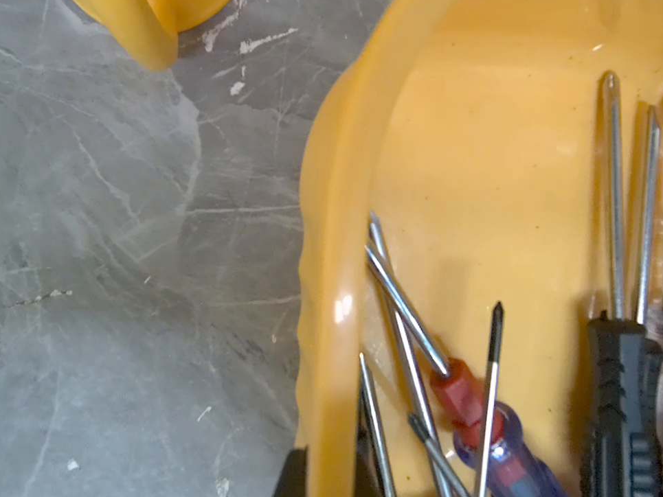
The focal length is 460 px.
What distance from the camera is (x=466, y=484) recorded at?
0.156 meters

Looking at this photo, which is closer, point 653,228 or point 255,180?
point 653,228

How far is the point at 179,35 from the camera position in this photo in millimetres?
205

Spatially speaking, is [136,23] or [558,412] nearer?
[136,23]

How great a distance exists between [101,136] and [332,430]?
178 millimetres

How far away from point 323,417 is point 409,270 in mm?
88

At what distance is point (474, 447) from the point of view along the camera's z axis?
0.474 ft

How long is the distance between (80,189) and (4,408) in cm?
8.6

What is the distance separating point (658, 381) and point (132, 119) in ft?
0.719

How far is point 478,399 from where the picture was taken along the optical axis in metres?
0.144

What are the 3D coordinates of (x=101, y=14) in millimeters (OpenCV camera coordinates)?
(-69, -66, 131)

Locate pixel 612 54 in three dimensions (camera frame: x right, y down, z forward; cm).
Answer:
(9.1, -6.0, 15.0)

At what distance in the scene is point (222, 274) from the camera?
7.62 inches

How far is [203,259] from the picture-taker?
0.194 meters

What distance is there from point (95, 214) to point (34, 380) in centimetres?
6.6

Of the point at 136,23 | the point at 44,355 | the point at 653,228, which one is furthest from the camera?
the point at 44,355

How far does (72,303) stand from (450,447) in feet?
0.501

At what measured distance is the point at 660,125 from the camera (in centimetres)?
16.0

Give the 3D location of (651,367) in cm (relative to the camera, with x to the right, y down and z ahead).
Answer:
(10.2, 3.5, 15.3)

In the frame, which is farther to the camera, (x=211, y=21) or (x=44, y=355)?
(x=211, y=21)

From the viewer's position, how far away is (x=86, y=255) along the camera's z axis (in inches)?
7.47

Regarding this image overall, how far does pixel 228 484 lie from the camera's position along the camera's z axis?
0.604ft

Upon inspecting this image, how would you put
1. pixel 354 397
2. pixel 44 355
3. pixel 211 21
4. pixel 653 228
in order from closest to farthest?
pixel 354 397 < pixel 653 228 < pixel 44 355 < pixel 211 21
